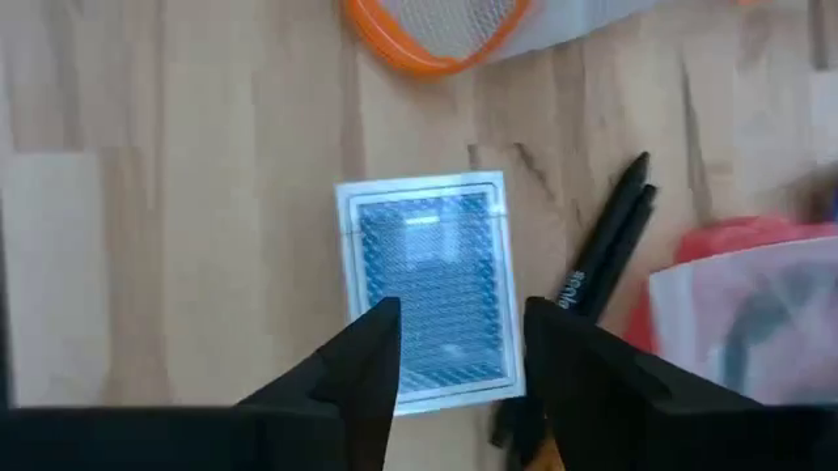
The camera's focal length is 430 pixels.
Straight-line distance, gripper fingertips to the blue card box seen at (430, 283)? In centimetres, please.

From the end effector fingertips to the blue card box seen at (430, 283) it is 5.7 centimeters.

